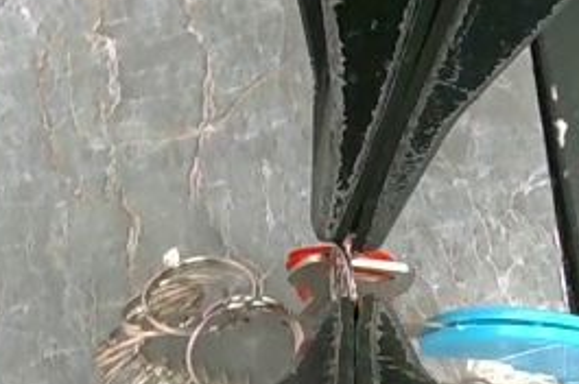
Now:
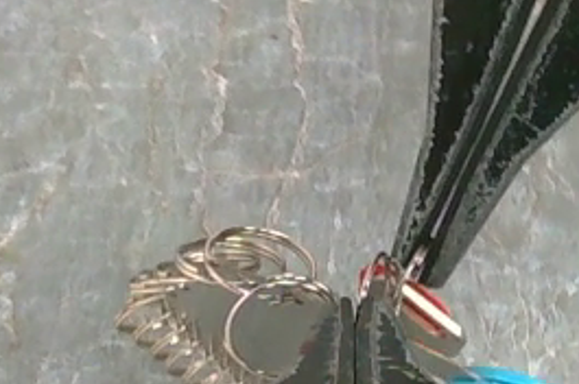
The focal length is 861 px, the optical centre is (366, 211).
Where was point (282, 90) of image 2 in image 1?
[177, 39]
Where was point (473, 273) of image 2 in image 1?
[421, 195]
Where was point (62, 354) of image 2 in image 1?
[4, 377]
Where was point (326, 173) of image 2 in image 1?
[243, 119]
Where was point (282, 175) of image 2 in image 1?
[197, 132]
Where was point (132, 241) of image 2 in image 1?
[51, 238]
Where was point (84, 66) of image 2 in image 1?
out of view
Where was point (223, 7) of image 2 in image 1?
out of view
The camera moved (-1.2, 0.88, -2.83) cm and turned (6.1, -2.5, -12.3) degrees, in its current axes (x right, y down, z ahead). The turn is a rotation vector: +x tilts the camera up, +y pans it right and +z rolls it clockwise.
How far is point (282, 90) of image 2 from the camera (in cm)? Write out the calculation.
Same point in image 1: (177, 39)
Lens distortion: small
With the camera's turn undone = (177, 39) rotated by (-6.1, 2.5, 12.3) degrees = (249, 102)
Disparity in x = 249 − 282 = -33 px
Pixels from centre = 249 − 366 = -117 px
Depth = (focal length × move right − pixels from centre × move ahead) ÷ disparity = (861 × (-1.2) − (-117) × (-2.83)) ÷ (-33) = (-1033.2 − 331.11) ÷ (-33) = -1364.31 ÷ (-33) = 41.3 cm
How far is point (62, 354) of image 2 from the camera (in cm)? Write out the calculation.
Same point in image 1: (4, 377)
Lens distortion: small
With the camera's turn undone = (4, 377) rotated by (-6.1, 2.5, 12.3) degrees = (3, 391)
Disparity in x = 3 − 62 = -59 px
Pixels from centre = 3 − 366 = -363 px
Depth = (focal length × move right − pixels from centre × move ahead) ÷ disparity = (861 × (-1.2) − (-363) × (-2.83)) ÷ (-59) = (-1033.2 − 1027.29) ÷ (-59) = -2060.49 ÷ (-59) = 34.9 cm
